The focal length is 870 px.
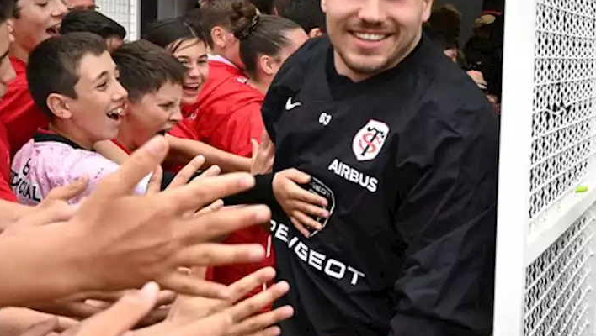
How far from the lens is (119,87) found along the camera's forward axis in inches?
107

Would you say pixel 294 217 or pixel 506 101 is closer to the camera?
pixel 506 101

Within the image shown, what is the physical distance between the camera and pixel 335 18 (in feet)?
6.61

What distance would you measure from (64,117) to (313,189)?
1.04m

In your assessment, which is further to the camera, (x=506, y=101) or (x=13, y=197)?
(x=13, y=197)

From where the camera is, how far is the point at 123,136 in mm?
3222

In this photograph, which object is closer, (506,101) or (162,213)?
(162,213)

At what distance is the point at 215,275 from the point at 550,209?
1141 millimetres

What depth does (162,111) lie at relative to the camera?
124 inches

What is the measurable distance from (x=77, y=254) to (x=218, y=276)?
179 cm

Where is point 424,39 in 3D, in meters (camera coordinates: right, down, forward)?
(0.29, -0.30, 2.06)

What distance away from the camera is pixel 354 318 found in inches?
76.6

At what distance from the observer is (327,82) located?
6.95ft

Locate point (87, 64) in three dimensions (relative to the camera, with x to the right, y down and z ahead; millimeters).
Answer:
(-657, -326, 2658)

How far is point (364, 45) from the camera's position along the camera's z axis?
1989mm

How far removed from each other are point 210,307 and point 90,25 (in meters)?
2.72

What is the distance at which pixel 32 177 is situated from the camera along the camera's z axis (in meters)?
2.50

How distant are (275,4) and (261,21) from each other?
2.73 ft

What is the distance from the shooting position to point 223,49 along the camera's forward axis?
433cm

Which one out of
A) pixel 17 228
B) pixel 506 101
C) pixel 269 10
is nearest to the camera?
pixel 17 228

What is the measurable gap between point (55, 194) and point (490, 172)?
91 cm

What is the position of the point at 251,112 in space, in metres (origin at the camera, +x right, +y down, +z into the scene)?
(-0.19, -0.23, 3.50)

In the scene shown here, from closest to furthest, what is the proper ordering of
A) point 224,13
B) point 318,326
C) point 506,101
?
point 506,101
point 318,326
point 224,13
